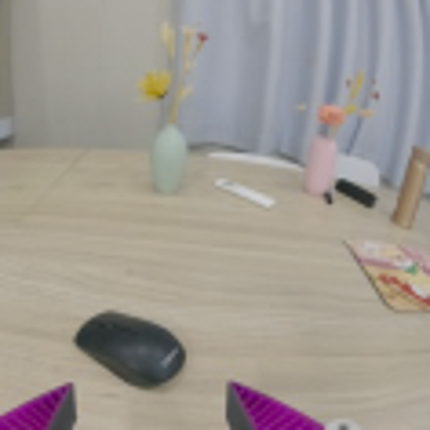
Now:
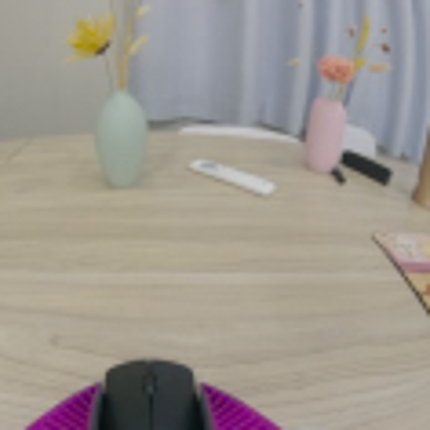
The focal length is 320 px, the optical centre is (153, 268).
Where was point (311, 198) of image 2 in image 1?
[302, 212]
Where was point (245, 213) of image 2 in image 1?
[251, 217]
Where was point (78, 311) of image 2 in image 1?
[142, 260]
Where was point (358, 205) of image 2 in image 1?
[339, 220]
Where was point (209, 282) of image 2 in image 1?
[222, 253]
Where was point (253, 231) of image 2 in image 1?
[254, 228]
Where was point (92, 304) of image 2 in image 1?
[151, 257]
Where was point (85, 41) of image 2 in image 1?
[151, 89]
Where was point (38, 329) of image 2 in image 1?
[118, 267]
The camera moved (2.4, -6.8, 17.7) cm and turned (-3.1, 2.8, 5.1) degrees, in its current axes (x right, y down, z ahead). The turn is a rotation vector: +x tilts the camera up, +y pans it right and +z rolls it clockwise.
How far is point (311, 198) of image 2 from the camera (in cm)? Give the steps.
In image 1: (302, 212)
Lens distortion: too large to triangulate
Depth ≈ 44.2 cm
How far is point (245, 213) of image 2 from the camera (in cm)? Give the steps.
In image 1: (251, 217)
Lens distortion: small
With the camera's turn undone = (251, 217) rotated by (3.1, -2.8, -5.1) degrees = (229, 192)
Parallax in y = 192 − 213 = -21 px
Pixels from centre = 192 − 268 = -76 px
Depth = (focal length × move down − pixels from centre × move ahead) ÷ parallax = (320 × (-6.8) − (-76) × 17.7) ÷ (-21) = (-2176 − (-1345.2)) ÷ (-21) = -830.8 ÷ (-21) = 39.6 cm
